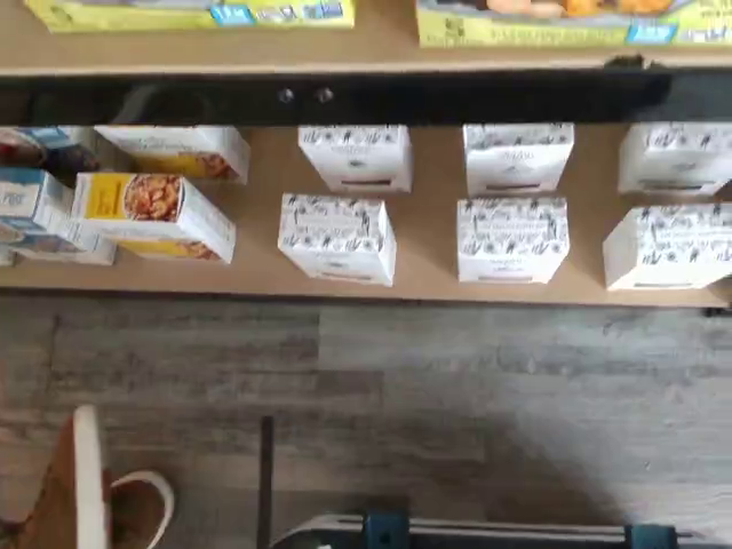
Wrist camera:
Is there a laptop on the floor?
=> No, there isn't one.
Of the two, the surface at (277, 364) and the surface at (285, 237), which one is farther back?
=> The surface at (277, 364)
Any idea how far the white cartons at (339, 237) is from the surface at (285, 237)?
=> 6.4 centimetres
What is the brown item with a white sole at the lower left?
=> It is a shoe.
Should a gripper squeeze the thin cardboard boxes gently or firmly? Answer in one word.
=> Gently
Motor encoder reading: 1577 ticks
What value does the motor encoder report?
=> 1577 ticks
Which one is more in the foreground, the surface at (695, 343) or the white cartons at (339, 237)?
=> The white cartons at (339, 237)
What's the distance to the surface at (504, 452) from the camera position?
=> 97.1 centimetres
